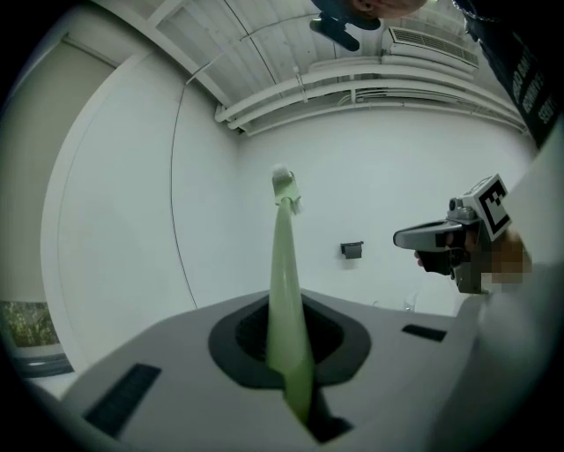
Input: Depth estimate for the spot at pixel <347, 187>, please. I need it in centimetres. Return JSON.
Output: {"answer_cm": 113}
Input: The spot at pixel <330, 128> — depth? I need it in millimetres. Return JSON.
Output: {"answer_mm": 1245}
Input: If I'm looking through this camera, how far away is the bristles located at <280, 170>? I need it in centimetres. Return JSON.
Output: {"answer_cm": 23}
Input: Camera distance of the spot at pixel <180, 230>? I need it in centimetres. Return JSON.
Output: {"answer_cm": 78}
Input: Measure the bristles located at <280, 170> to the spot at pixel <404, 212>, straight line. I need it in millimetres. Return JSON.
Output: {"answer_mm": 1287}
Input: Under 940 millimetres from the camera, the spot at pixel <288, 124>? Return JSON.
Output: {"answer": false}
